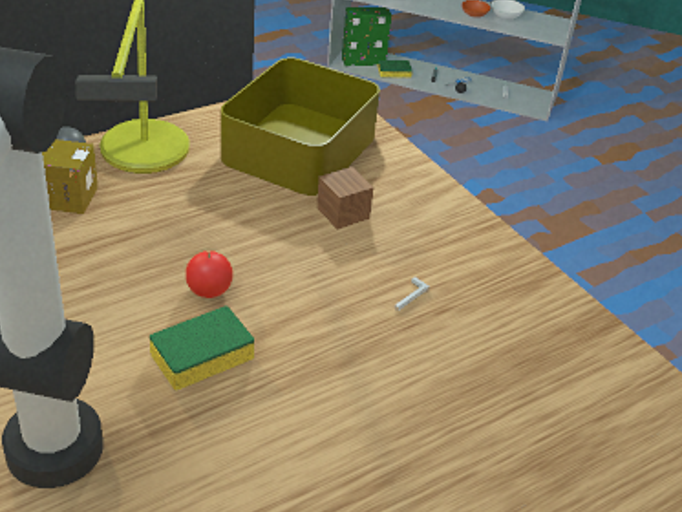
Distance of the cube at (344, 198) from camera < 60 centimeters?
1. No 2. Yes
1.
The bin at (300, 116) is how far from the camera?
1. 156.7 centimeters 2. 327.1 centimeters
1.
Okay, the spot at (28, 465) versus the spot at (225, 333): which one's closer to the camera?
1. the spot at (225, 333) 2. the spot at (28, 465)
2.
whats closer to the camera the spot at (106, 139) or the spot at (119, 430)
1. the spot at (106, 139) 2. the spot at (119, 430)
2.
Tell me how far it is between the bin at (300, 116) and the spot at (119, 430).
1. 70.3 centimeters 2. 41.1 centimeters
1.
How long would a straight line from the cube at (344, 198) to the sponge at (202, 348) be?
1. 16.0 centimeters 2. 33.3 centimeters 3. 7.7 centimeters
2.
